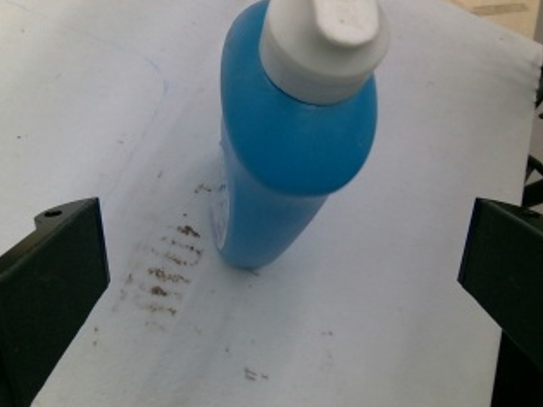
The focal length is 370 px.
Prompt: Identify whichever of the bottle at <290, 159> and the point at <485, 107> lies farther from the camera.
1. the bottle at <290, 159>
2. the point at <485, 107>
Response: 2.

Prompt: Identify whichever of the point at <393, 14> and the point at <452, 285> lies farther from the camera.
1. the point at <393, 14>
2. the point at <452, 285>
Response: 1.

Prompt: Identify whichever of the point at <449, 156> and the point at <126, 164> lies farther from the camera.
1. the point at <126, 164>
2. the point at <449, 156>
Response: 2.

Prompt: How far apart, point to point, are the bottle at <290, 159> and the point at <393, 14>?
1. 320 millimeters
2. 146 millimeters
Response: 1.

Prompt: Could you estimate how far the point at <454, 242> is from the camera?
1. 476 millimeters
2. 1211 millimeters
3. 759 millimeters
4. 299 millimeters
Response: 4.

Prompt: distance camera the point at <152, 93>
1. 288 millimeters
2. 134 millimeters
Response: 1.

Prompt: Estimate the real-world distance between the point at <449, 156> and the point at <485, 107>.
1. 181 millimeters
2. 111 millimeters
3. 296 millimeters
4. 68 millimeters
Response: 4.

